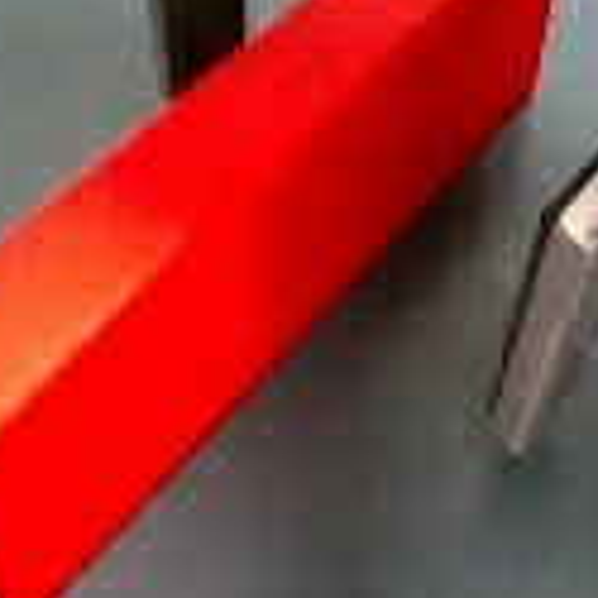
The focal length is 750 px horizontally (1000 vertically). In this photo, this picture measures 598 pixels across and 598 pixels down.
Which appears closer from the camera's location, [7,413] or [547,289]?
[7,413]

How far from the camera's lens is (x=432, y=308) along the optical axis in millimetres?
156

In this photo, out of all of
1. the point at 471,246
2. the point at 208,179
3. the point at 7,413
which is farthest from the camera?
the point at 471,246

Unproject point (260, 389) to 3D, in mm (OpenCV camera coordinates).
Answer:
(-8, 14, 148)

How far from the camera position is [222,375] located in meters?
0.14

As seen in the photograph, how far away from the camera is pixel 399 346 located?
5.97 inches

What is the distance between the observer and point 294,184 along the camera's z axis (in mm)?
130

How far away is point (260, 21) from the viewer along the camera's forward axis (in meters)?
0.21

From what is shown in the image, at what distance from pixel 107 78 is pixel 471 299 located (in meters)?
0.10

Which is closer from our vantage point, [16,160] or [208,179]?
[208,179]

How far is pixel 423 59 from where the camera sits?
14.4cm

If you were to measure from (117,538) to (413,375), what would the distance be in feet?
0.20

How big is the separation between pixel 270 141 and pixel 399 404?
4.6 centimetres

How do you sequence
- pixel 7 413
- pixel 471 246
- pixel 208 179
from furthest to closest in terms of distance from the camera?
pixel 471 246
pixel 208 179
pixel 7 413

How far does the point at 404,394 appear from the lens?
5.74 inches

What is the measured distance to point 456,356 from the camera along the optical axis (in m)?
0.15

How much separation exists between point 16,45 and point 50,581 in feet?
0.41

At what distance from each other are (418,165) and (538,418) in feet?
0.15

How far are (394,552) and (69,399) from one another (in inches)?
2.31

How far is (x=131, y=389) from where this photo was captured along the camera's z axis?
11.9 cm

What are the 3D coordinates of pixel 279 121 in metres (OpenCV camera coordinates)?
(-0.003, -0.022, 0.129)

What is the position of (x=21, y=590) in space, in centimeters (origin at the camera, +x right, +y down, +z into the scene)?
(-4.5, 3.5, 11.8)
